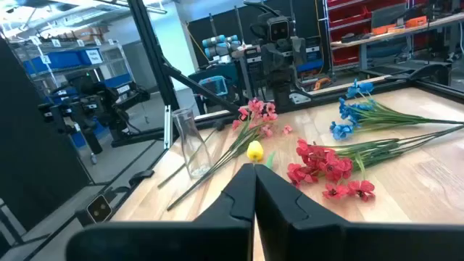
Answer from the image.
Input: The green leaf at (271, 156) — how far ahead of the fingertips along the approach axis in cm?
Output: 32.4
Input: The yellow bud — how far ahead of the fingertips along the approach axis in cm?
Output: 34.5
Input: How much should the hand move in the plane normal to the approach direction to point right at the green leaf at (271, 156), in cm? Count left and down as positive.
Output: (-6.5, 15.4)
